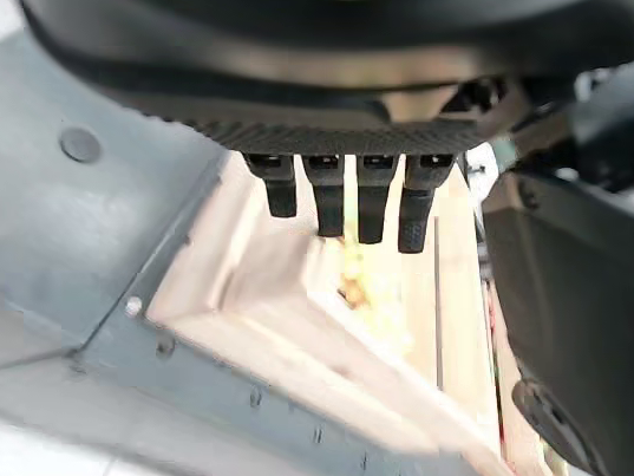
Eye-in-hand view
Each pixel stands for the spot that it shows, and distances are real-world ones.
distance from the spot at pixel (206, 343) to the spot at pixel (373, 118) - 0.24 m
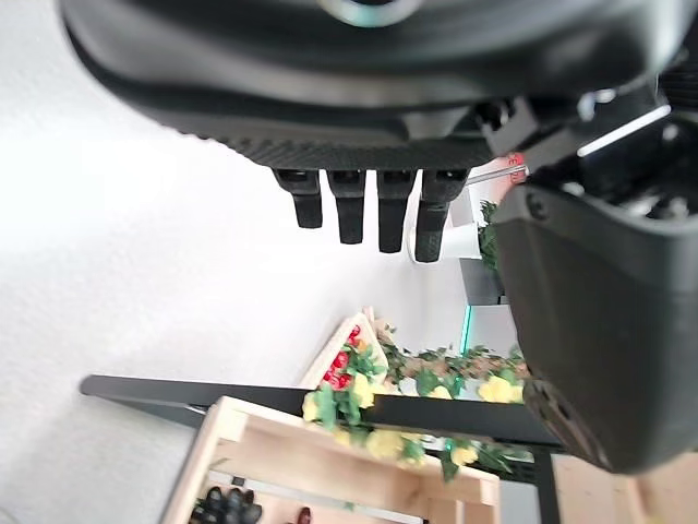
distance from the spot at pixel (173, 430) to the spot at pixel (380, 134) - 0.80 m
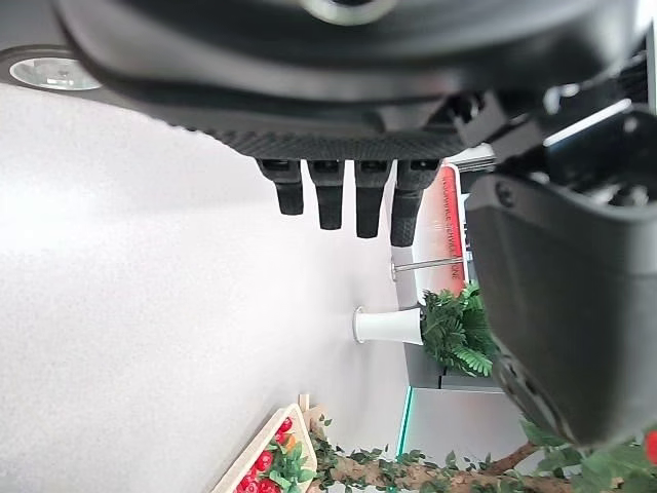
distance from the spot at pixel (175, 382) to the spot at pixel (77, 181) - 0.50 m
